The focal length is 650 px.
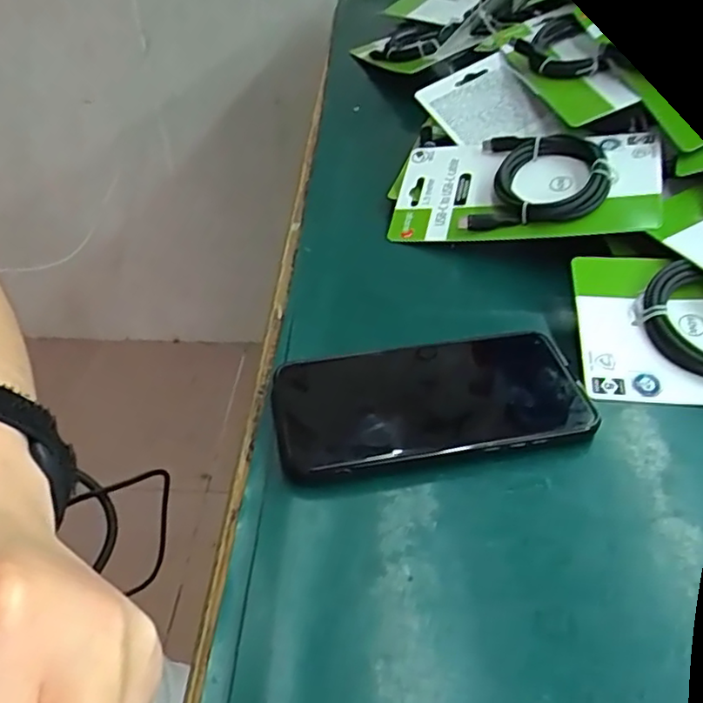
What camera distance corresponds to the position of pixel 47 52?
1.27 metres

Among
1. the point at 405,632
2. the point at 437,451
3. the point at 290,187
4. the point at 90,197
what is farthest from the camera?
the point at 90,197

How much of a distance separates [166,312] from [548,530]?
1.35 m

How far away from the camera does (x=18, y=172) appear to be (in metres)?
1.39

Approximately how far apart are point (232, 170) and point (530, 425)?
1.12 m

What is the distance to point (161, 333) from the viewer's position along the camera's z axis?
5.085ft

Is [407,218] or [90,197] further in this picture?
[90,197]

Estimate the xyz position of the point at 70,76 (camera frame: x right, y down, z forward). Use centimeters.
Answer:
(-56.4, -55.0, 130.1)

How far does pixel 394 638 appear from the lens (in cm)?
25.4

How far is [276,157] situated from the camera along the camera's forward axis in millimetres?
1241

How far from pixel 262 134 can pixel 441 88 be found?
2.385 feet

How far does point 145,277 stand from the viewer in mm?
1501

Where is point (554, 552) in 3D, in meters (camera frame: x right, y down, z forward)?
(0.088, 0.087, 0.282)

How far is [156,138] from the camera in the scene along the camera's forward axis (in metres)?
1.31

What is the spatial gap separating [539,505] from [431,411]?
0.07 metres

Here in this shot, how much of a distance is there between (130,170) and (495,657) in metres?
1.32

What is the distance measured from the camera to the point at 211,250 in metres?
1.43

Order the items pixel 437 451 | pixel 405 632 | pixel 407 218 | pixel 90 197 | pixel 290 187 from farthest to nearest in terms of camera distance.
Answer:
1. pixel 90 197
2. pixel 290 187
3. pixel 407 218
4. pixel 437 451
5. pixel 405 632

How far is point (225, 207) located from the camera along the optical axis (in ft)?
4.48

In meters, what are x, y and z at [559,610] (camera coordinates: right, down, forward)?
(0.085, 0.106, 0.265)

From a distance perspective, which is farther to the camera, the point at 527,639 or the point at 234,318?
the point at 234,318

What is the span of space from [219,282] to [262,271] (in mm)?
115
